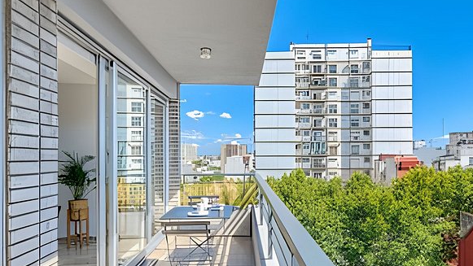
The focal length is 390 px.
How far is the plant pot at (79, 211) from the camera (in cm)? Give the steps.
Edges: (78, 199), (78, 221)
Real size ≈ 25.4 cm
Apparent size = 221 - 199 = 22 px
Depth = focal length · real size / apparent size = 390 · 25.4 / 22 = 450.3 cm
